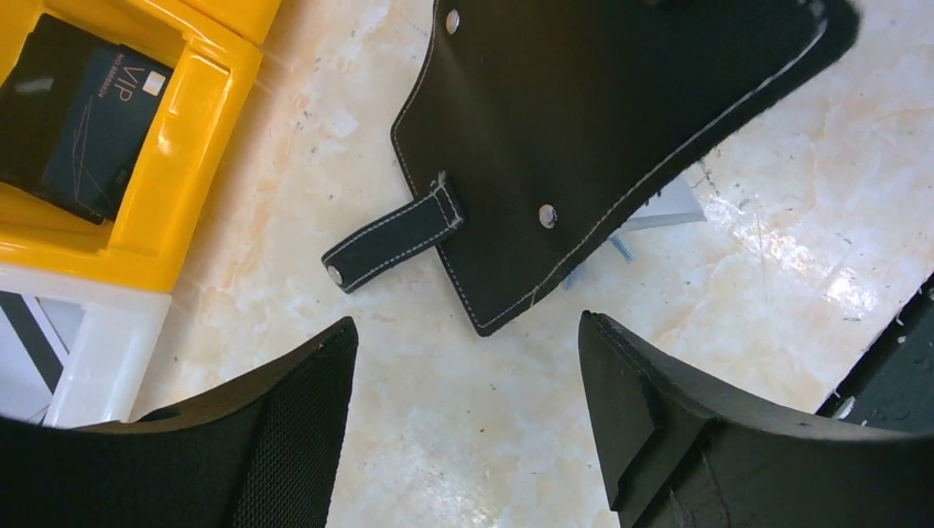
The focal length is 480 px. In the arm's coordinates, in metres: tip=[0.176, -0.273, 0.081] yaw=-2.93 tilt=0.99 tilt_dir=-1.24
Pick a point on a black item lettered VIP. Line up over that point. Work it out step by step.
Black item lettered VIP: at (83, 116)
Going straight down, the gripper lands at: (502, 323)
Error right in the image ≈ -0.219 m
Error up in the image ≈ 0.108 m
Image right, in the arm's axes = (cos(yaw), sin(yaw)) = (cos(-2.93), sin(-2.93)) = (-0.978, -0.210)
Image up, in the arm's axes = (-sin(yaw), cos(yaw)) = (0.210, -0.978)
Move = error right × image right + error up × image up = -0.219 × (-0.978, -0.210) + 0.108 × (0.210, -0.978) = (0.237, -0.060) m
Target = tip + move = (0.176, -0.273) + (0.237, -0.060) = (0.413, -0.333) m
Length of the move = √(0.237² + (-0.060)²) = 0.244 m
Lined up before the move (within 0.02 m)? 0.244 ≥ 0.02, so no
